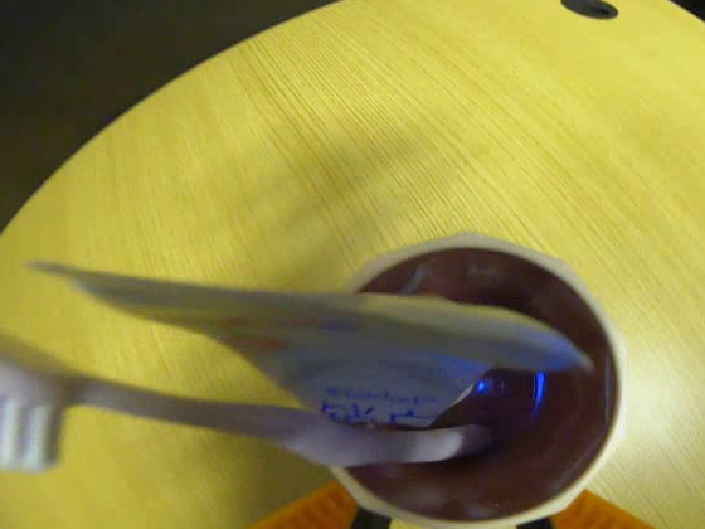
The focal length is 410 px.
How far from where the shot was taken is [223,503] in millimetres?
195

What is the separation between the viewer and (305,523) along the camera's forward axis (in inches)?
3.59

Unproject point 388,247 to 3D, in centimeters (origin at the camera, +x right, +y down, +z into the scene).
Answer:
(1.9, -1.0, 21.5)

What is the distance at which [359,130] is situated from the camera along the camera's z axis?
24.8cm

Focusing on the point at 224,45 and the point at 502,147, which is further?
the point at 224,45

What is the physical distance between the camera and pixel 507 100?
0.231m

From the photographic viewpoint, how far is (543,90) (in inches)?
8.97

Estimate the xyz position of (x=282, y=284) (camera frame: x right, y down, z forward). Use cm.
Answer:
(-4.0, 1.2, 22.4)

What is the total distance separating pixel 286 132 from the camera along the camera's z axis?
26.4 centimetres

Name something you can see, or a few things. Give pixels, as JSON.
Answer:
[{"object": "cup", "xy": [490, 387]}]

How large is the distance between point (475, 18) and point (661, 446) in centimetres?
37.0

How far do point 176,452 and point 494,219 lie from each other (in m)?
0.247

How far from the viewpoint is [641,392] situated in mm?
153

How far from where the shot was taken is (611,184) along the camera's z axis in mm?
193

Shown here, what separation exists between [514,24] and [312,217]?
0.241 metres

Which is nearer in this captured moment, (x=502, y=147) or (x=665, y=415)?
(x=665, y=415)

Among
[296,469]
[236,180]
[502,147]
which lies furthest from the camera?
[236,180]

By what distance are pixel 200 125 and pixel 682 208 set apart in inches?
13.51
